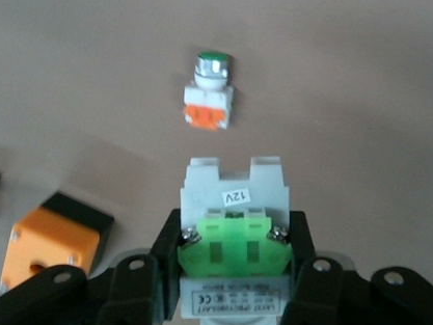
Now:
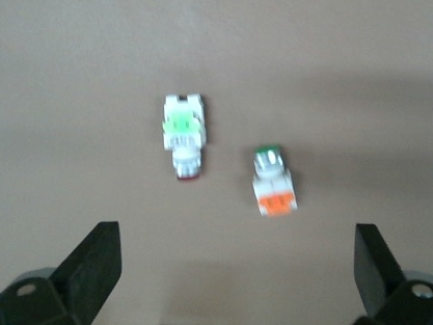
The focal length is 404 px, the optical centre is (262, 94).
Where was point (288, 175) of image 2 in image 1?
[227, 92]
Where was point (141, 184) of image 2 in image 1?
[72, 44]
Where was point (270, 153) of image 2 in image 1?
[215, 61]
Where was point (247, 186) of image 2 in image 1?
[180, 87]
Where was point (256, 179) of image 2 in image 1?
[192, 84]
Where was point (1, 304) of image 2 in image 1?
on the gripper
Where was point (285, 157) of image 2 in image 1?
[232, 72]
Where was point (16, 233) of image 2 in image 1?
out of view
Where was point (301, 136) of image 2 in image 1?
[258, 56]
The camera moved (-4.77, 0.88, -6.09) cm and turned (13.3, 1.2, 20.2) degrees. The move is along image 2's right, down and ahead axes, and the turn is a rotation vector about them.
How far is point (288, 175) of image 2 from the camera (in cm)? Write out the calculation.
Same point in image 1: (227, 92)
Lens distortion: small
Corrected for the turn = (227, 92) rotated by (-13.3, -1.2, -20.2) degrees = (236, 200)
Shift in x = 236 - 288 = -52 px
Pixels from centre = 236 - 262 = -26 px
Depth = (focal length * move right - pixels from centre * move ahead) / shift = (404 * (-4.77) - (-26) * (-6.09)) / (-52) = (-1927.08 - 158.34) / (-52) = -2085.42 / (-52) = 40.1 cm
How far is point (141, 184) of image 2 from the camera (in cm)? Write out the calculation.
Same point in image 1: (72, 44)
Lens distortion: small
Corrected for the turn = (72, 44) rotated by (-13.3, -1.2, -20.2) degrees = (69, 209)
Shift in x = 69 - 141 = -72 px
Pixels from centre = 69 - 262 = -193 px
Depth = (focal length * move right - pixels from centre * move ahead) / shift = (404 * (-4.77) - (-193) * (-6.09)) / (-72) = (-1927.08 - 1175.37) / (-72) = -3102.45 / (-72) = 43.1 cm
